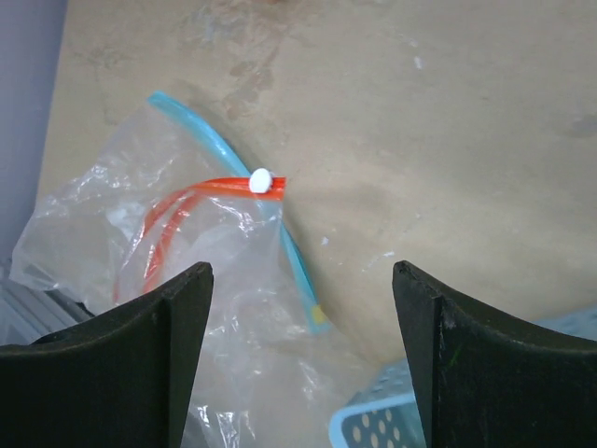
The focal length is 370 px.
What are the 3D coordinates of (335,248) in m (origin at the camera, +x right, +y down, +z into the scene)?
(0.025, 0.016, 0.302)

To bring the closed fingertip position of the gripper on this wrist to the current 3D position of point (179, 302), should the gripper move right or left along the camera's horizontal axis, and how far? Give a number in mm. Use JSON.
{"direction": "left", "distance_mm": 36}

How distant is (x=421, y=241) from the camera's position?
0.888 ft

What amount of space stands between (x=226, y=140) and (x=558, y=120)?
0.848 ft

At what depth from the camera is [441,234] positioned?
0.864 ft

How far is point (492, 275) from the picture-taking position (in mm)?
251

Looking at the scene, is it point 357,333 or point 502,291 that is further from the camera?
point 357,333

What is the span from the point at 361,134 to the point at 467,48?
0.298 ft

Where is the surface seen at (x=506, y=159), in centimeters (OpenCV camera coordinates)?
(13.3, -4.6, 24.0)

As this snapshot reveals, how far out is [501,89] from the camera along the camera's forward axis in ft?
0.776

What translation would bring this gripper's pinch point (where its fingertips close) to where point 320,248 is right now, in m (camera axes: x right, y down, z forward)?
(0.014, 0.001, 0.159)

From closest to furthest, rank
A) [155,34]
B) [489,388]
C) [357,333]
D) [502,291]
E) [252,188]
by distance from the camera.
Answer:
1. [489,388]
2. [252,188]
3. [502,291]
4. [357,333]
5. [155,34]

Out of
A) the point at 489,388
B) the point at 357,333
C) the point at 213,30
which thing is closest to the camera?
the point at 489,388

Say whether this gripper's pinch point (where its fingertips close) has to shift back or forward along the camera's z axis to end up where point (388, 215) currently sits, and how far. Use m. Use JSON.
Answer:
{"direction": "forward", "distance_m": 0.130}

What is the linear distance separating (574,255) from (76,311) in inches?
21.79

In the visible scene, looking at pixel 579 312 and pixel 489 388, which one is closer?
pixel 489 388

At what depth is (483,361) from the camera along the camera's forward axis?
7.4 centimetres

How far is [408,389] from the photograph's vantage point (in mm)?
209

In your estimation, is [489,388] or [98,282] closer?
[489,388]

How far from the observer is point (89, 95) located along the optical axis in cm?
42.4

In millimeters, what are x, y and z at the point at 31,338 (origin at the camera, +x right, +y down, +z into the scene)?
(-400, 160, 528)

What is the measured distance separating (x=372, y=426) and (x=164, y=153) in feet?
0.901

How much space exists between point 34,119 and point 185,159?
0.308 meters

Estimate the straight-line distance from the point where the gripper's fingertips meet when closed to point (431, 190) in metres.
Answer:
0.153

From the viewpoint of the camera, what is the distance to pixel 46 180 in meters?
0.482

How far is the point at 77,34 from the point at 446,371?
1.698 ft

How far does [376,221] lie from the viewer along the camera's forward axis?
0.284 metres
